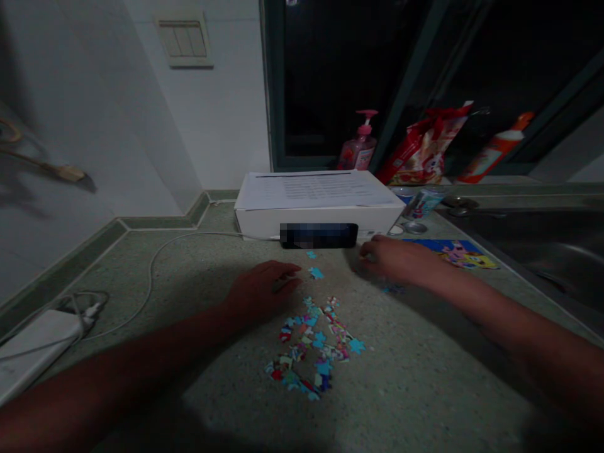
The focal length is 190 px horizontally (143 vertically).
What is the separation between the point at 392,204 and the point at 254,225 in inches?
11.35

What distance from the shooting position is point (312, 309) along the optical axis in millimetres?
329

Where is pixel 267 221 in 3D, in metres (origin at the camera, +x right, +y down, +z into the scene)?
(-0.077, -0.015, 0.411)

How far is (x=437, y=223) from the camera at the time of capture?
559 millimetres

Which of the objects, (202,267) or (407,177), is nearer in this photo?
(202,267)

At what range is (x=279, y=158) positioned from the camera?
2.128ft

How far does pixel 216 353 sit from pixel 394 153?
2.464ft

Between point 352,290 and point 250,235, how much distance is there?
25.0 cm

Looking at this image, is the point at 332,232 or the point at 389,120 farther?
the point at 389,120

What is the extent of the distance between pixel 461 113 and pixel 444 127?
0.216ft

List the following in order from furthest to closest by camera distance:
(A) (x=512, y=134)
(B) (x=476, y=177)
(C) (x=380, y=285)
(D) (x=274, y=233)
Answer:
(B) (x=476, y=177)
(A) (x=512, y=134)
(D) (x=274, y=233)
(C) (x=380, y=285)

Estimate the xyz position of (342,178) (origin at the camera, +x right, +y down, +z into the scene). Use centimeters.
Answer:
(10.0, -16.5, 51.9)

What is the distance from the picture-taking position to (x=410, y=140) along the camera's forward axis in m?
0.572

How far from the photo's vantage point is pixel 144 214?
0.442m

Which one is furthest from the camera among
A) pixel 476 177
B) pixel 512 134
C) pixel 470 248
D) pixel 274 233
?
pixel 476 177

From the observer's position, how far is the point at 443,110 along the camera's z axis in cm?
52.1

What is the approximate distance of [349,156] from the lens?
1.865 feet

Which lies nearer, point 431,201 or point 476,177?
point 431,201

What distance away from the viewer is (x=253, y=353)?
10.59 inches

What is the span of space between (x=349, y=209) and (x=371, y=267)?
0.150 metres

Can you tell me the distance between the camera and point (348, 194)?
1.445 feet

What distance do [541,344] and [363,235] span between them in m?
0.294

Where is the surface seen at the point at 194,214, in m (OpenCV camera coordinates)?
(-0.297, -0.043, 0.505)
